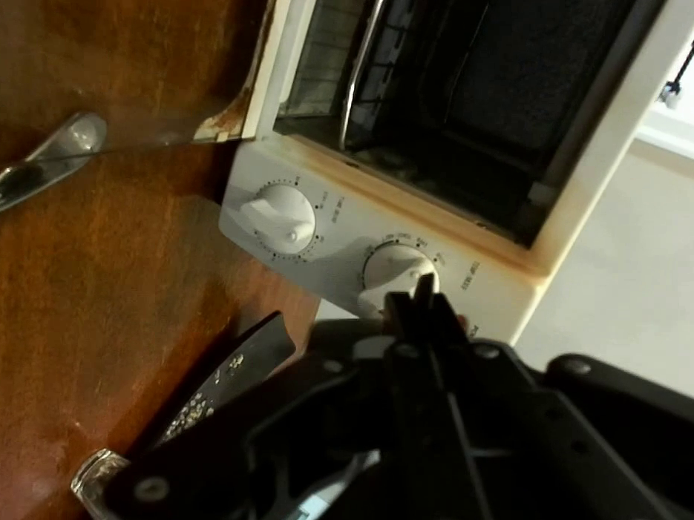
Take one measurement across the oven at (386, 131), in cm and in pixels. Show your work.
Real size: about 18.3 cm
Endpoints: (251, 108), (611, 171)
Apparent size = sqrt((611 - 251)^2 + (171 - 108)^2) = 365 px
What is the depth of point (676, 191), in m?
1.382
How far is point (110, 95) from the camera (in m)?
0.241
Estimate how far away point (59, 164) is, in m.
0.233
